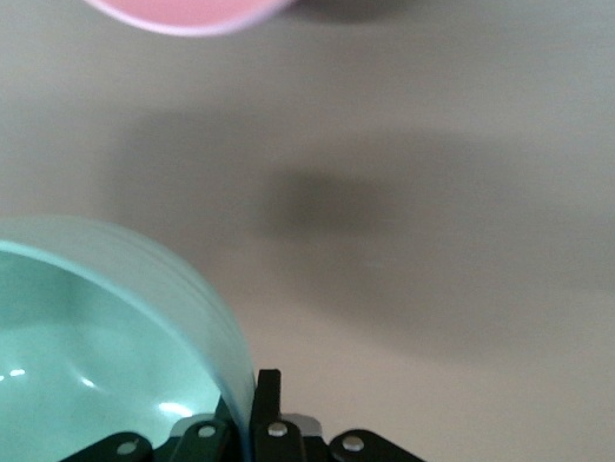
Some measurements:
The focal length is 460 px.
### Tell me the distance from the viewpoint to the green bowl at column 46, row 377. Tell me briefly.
The green bowl at column 46, row 377 lies at roughly 17.2 cm from the camera.

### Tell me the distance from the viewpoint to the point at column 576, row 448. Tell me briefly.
The point at column 576, row 448 lies at roughly 27.4 cm from the camera.

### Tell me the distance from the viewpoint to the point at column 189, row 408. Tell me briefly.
The point at column 189, row 408 lies at roughly 18.0 cm from the camera.

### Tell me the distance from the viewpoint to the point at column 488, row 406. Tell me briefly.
The point at column 488, row 406 lies at roughly 27.7 cm from the camera.

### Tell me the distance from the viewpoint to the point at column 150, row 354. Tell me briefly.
The point at column 150, row 354 lies at roughly 17.6 cm from the camera.

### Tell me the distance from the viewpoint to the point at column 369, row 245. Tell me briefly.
The point at column 369, row 245 lies at roughly 24.6 cm from the camera.

